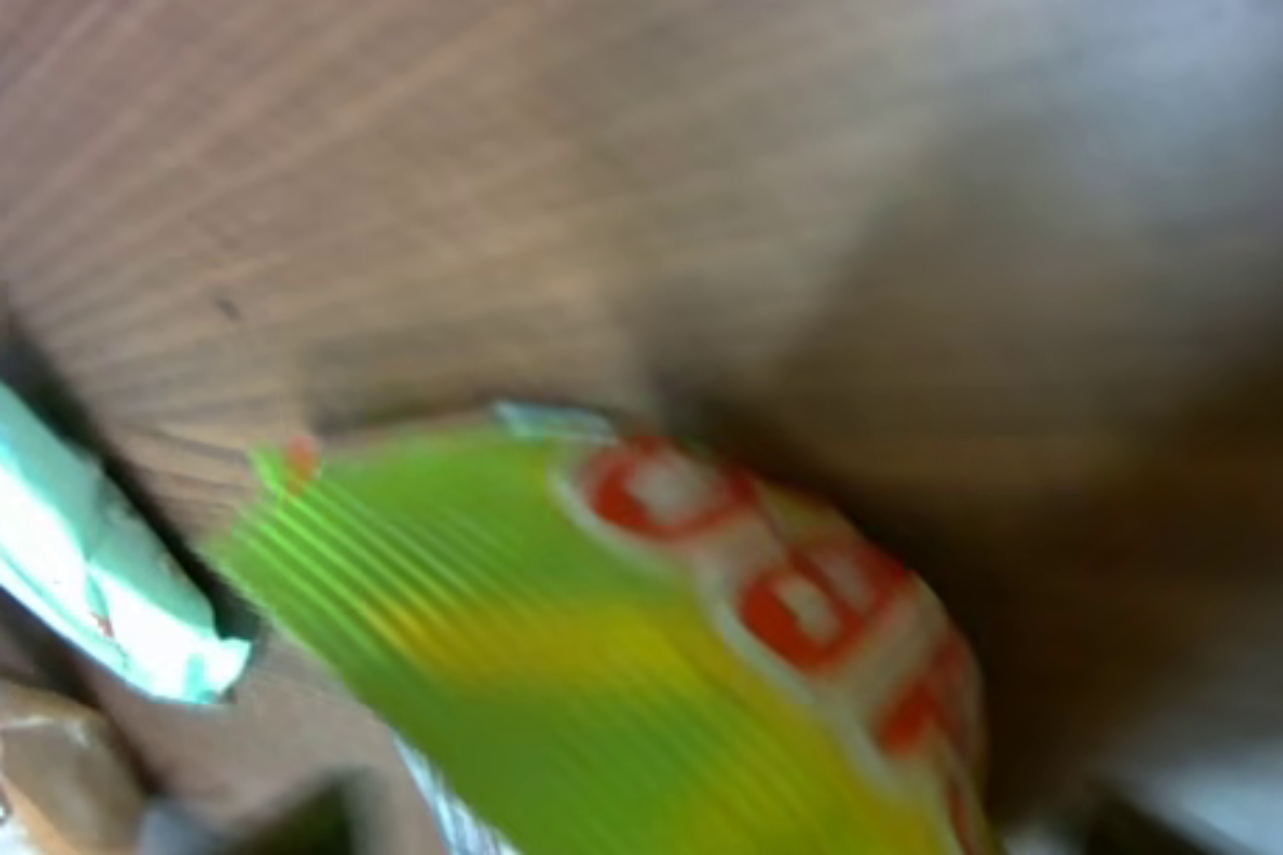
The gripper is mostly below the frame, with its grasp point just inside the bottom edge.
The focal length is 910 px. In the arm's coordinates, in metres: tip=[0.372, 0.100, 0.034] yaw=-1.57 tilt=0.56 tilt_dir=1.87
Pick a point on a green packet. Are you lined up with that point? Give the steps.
Green packet: pixel (666, 685)
Spot straight below the gripper: (878, 590)
Gap right in the picture ≈ -0.003 m
Gap up in the picture ≈ 0.022 m, ignoring height (the point only appears below the landing spot because of the viewpoint)
Picture right, in the arm's axes = (cos(yaw), sin(yaw)) = (cos(-1.57), sin(-1.57)) = (0.001, -1.000)
Picture up, in the arm's axes = (-sin(yaw), cos(yaw)) = (1.000, 0.001)
Move = gap right × picture right + gap up × picture up = -0.003 × (0.001, -1.000) + 0.022 × (1.000, 0.001) = (0.022, 0.003) m
Goal = tip + move = (0.372, 0.100) + (0.022, 0.003) = (0.394, 0.103) m
Length of the move = √(0.022² + 0.003²) = 0.022 m
Lined up (within 0.02 m)? 0.022 ≥ 0.02, so no
